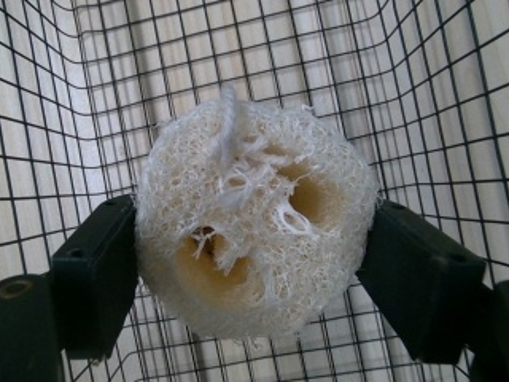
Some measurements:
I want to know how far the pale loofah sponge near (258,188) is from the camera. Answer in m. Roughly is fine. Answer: roughly 0.07 meters
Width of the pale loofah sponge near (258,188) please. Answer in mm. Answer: roughly 50 millimeters
